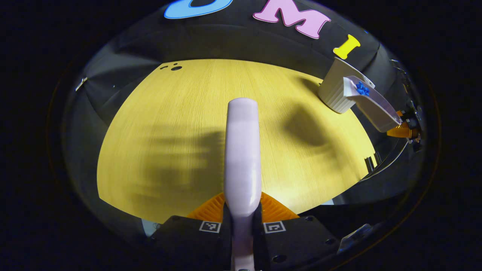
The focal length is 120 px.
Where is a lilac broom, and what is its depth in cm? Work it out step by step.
Location: (242, 150)
Edge pixels: (223, 184), (261, 184)
Size in the image = 261 - 223 = 38 px
Real size ≈ 3.5 cm
Depth = focal length * real size / size in the image = 120 * 3.5 / 38 = 11.1 cm
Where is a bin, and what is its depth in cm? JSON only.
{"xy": [335, 92], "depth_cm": 31.1}
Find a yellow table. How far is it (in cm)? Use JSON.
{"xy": [181, 124], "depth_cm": 22.7}
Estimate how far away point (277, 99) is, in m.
0.329
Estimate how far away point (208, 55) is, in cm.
42.2
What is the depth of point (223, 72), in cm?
37.6
